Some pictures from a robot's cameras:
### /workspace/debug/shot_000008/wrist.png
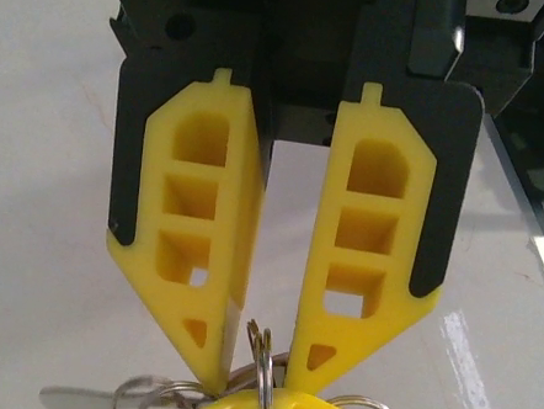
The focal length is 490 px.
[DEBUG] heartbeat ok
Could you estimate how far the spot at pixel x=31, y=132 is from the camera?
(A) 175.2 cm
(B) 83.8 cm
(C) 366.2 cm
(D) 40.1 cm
(D) 40.1 cm

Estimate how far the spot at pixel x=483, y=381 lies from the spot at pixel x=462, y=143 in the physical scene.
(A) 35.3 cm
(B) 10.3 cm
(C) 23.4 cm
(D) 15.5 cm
(C) 23.4 cm

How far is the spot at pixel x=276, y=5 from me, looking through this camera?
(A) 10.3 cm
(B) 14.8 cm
(A) 10.3 cm

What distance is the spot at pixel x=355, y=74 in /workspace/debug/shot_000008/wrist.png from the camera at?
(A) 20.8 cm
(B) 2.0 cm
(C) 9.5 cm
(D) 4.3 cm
(C) 9.5 cm

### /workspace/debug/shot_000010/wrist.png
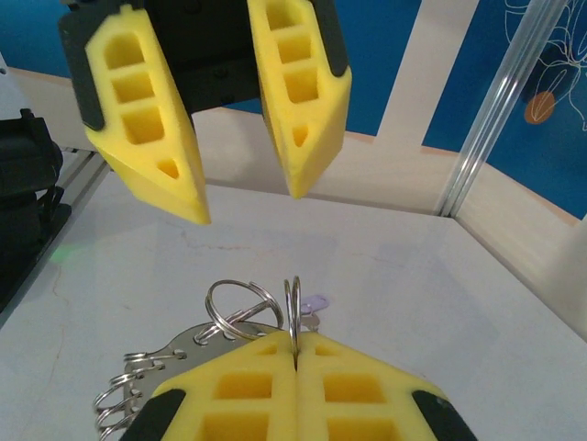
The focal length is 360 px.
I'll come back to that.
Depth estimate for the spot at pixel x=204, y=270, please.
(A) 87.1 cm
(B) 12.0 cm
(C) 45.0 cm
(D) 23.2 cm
(C) 45.0 cm

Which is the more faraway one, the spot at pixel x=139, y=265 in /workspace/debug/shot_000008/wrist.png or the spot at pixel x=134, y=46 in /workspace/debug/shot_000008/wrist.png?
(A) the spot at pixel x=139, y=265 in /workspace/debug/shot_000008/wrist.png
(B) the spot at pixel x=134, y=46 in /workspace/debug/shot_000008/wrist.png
(B) the spot at pixel x=134, y=46 in /workspace/debug/shot_000008/wrist.png

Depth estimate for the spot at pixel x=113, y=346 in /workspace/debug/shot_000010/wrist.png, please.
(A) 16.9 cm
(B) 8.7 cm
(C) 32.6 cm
(C) 32.6 cm

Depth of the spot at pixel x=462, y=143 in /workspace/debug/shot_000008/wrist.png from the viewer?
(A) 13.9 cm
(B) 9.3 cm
(B) 9.3 cm

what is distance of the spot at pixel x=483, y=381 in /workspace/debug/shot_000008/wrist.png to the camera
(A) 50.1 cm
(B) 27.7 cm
(B) 27.7 cm

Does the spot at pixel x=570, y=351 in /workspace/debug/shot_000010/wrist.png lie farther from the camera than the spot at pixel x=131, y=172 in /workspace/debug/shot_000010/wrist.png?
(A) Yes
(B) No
(A) Yes

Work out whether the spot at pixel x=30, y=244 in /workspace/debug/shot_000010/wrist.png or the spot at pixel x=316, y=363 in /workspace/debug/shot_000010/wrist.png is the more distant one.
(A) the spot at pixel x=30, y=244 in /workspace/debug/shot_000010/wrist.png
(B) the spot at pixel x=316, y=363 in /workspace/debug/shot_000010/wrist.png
(A) the spot at pixel x=30, y=244 in /workspace/debug/shot_000010/wrist.png

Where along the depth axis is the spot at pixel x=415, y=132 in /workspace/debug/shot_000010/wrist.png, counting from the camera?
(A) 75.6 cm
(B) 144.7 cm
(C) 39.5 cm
(A) 75.6 cm

